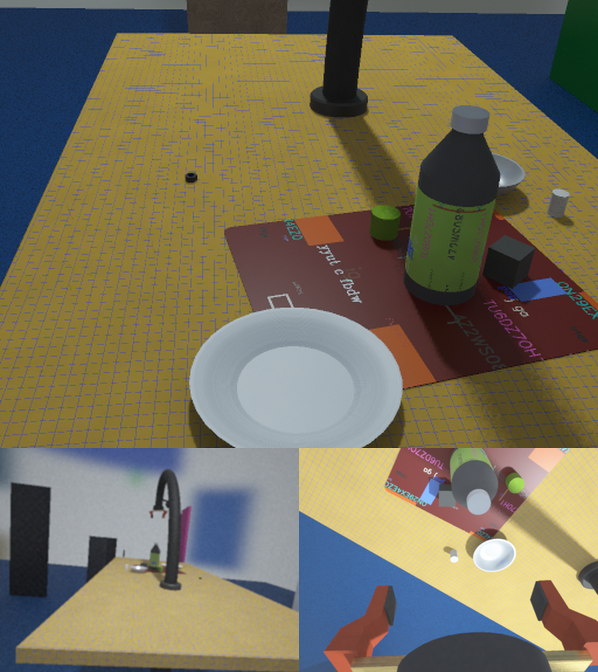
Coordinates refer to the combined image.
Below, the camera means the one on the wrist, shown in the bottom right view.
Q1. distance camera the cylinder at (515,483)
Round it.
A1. About 43 cm

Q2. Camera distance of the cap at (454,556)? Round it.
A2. About 54 cm

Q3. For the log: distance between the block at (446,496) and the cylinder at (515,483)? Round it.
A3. About 13 cm

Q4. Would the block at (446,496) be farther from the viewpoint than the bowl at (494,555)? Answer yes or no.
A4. No

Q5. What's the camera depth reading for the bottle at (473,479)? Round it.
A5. About 30 cm

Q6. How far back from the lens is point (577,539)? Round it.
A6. About 54 cm

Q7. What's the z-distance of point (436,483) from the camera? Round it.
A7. About 45 cm

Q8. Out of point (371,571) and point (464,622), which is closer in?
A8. Point (371,571)

